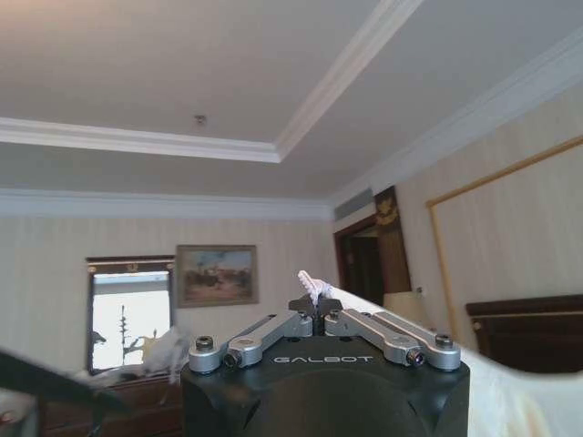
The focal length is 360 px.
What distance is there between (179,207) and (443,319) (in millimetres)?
2583

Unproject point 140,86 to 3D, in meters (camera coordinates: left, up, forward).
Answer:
(0.889, 0.800, 2.074)

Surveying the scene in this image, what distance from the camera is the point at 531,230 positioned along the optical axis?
2.087 meters

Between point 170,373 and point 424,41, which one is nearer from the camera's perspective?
point 424,41

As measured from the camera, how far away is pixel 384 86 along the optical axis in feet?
7.045

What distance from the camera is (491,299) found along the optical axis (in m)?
2.318

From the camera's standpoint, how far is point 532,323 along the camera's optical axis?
6.640 feet

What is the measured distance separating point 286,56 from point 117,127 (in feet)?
4.255

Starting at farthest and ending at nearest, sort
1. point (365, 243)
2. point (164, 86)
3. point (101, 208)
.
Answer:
point (365, 243) > point (101, 208) > point (164, 86)

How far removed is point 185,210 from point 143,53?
1944 millimetres

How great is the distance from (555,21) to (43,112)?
2893mm

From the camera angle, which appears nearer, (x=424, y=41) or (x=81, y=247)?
(x=424, y=41)

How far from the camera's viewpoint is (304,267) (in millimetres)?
3955

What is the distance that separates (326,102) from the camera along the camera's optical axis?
229.2 centimetres

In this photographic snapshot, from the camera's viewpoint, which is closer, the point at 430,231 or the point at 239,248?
the point at 430,231

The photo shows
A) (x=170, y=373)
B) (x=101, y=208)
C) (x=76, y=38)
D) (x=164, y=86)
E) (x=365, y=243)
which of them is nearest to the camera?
(x=76, y=38)

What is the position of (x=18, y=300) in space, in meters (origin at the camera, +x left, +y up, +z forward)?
(2.209, -0.617, 2.856)

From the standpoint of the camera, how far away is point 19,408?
86.39 inches

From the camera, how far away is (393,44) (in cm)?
178.7

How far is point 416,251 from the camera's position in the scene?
2.948m

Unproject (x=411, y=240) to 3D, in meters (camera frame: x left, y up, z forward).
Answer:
(-0.987, -0.140, 3.006)

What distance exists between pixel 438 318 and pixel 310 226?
1.805 meters

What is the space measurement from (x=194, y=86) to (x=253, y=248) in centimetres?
196.2
